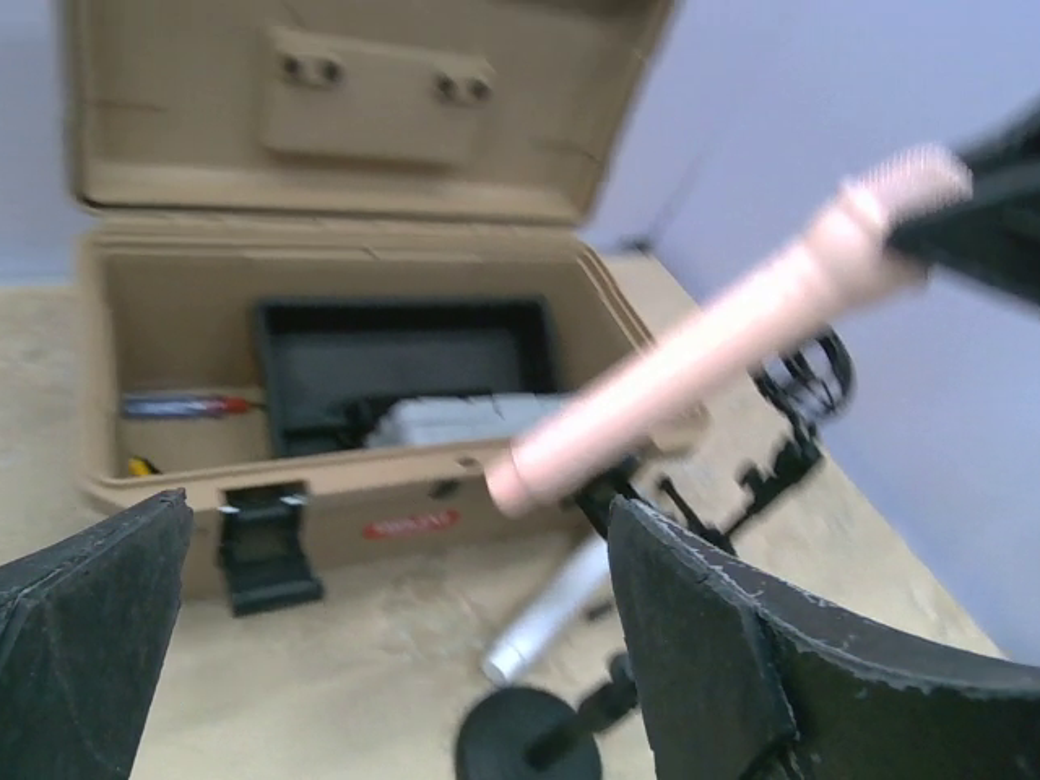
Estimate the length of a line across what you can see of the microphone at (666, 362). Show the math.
Actual size ≈ 22.7 cm
Edge pixels: (486, 470), (971, 181)
Size in the image = √((971 - 486)² + (470 - 181)²) = 565 px
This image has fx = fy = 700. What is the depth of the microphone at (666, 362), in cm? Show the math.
Distance from the camera = focal length × actual size / size in the image = 700 × 22.7 / 565 = 28.1 cm
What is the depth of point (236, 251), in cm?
53.0
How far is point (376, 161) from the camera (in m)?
0.572
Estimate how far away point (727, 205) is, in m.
0.964
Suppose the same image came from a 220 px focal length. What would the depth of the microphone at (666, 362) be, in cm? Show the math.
Distance from the camera = focal length × actual size / size in the image = 220 × 22.7 / 565 = 8.8 cm
